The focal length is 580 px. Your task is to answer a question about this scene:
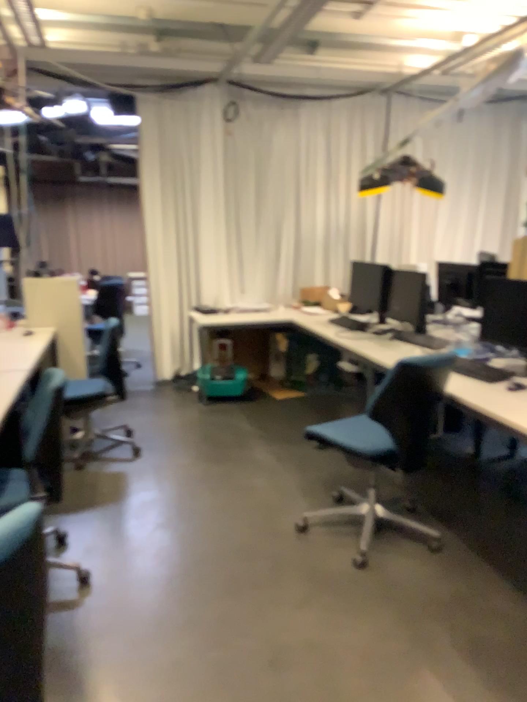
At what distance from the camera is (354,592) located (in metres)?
2.38

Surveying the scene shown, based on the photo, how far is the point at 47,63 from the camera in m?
4.56

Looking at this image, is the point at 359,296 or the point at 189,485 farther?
the point at 359,296

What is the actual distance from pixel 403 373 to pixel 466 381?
1.69ft

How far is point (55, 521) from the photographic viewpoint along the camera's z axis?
294 centimetres

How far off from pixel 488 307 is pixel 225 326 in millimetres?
2341

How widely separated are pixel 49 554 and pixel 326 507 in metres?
1.40

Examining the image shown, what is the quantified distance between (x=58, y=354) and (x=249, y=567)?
2.79 m

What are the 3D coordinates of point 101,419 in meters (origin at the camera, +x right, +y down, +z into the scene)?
(-1.23, 0.53, 4.38)

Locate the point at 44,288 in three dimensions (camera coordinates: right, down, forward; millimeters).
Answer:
(-1760, -487, 4629)

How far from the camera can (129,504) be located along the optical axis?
124 inches

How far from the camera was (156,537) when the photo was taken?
2820 mm

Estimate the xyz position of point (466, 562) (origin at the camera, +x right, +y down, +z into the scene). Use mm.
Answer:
(907, 959, 2607)

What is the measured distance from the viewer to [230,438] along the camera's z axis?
164 inches

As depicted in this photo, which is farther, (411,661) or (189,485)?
(189,485)

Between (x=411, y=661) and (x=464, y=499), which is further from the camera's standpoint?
(x=464, y=499)

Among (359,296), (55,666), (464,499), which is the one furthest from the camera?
(359,296)

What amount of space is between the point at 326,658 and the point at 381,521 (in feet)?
2.95

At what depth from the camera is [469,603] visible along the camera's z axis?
233cm

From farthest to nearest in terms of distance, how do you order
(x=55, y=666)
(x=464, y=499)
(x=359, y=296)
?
1. (x=359, y=296)
2. (x=464, y=499)
3. (x=55, y=666)

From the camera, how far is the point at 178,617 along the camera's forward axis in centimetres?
224

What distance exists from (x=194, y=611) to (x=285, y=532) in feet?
2.35

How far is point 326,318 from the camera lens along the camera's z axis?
475 centimetres
